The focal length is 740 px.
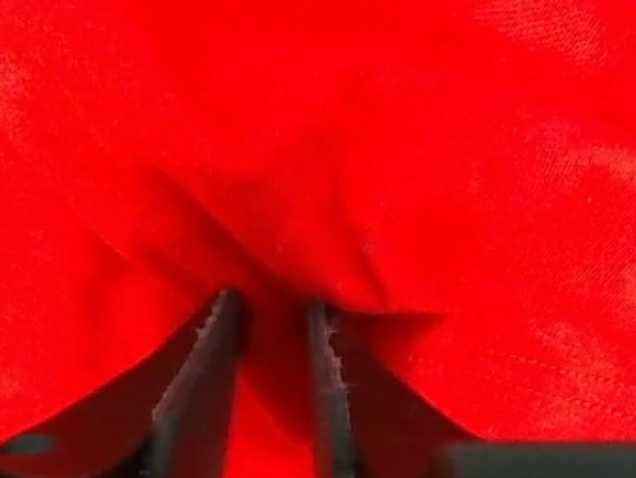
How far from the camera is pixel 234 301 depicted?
0.143 metres

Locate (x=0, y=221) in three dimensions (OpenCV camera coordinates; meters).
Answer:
(-0.064, -0.003, 0.146)

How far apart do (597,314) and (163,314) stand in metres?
0.087

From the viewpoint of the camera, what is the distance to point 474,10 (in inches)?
5.27

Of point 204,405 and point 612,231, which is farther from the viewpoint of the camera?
point 612,231

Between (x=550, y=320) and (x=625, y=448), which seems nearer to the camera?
(x=625, y=448)

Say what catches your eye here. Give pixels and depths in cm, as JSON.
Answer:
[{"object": "red shirt", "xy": [274, 314], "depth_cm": 15.1}]

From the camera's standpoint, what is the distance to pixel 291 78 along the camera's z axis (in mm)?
139

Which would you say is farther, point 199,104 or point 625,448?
point 199,104

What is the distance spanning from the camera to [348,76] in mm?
138

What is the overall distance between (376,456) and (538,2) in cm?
9.5

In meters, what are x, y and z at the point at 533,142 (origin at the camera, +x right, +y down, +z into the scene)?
(0.039, -0.018, 0.136)

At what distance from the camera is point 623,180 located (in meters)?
0.136

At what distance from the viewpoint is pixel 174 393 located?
0.093 meters

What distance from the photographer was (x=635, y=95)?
0.447 feet

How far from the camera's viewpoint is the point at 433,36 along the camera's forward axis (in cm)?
13.6

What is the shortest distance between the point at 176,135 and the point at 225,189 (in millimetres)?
14
